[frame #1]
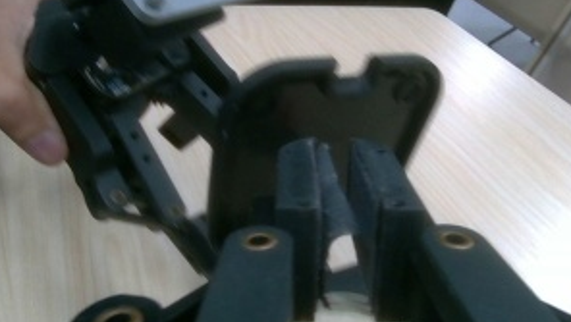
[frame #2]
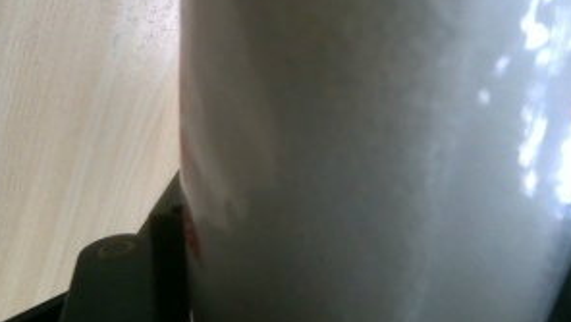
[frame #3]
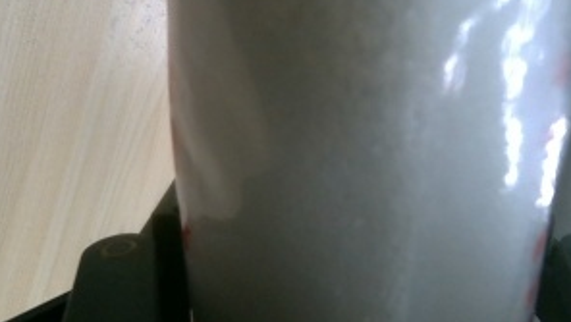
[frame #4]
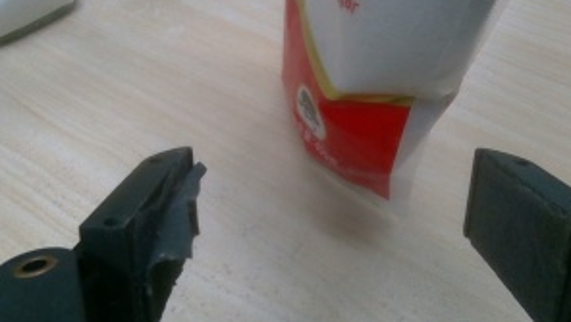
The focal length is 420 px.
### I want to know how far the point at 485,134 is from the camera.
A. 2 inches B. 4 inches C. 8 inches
C

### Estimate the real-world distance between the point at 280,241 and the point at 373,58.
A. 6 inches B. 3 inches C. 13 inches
B

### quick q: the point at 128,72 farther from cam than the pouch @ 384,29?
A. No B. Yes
B

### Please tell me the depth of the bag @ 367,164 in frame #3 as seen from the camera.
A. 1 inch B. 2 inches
B

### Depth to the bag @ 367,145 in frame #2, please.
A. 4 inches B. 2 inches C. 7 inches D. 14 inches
B

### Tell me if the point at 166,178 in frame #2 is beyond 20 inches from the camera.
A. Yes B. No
B

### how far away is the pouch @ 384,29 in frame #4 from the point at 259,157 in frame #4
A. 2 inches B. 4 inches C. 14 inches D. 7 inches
B

